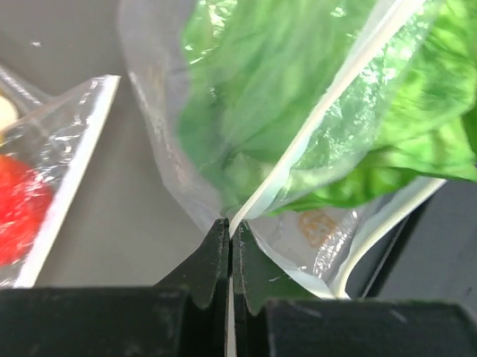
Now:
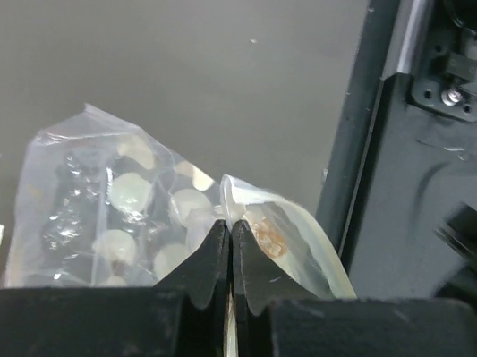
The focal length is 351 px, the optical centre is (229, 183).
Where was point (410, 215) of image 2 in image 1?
out of view
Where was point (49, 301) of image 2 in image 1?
on the gripper
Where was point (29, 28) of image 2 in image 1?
out of view
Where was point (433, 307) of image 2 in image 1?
on the gripper
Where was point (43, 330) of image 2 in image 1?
on the gripper
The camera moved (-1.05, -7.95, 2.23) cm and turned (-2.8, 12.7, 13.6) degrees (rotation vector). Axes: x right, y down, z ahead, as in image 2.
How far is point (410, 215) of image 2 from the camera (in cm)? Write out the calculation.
Same point in image 1: out of view, so can't triangulate
Depth ≈ 29.2 cm
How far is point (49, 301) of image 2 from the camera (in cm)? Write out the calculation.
Same point in image 1: it moves with the camera, so can't triangulate
Depth ≈ 3.4 cm
